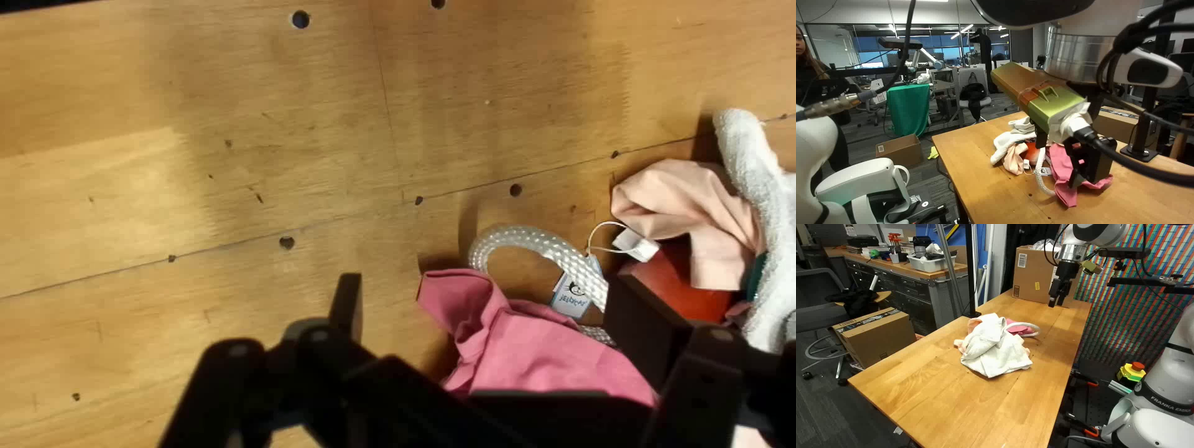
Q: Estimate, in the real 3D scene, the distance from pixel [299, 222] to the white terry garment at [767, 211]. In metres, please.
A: roughly 0.294 metres
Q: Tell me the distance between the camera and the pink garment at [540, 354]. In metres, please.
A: roughly 0.313 metres
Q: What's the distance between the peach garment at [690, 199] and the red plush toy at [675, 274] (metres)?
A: roughly 0.051 metres
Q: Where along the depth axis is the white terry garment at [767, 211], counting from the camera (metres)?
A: roughly 0.285 metres
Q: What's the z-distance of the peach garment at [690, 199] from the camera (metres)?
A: roughly 0.304 metres
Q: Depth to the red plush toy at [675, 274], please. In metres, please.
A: roughly 0.305 metres
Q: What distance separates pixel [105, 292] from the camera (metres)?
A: roughly 0.278 metres
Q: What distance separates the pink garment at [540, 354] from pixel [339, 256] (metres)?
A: roughly 0.154 metres
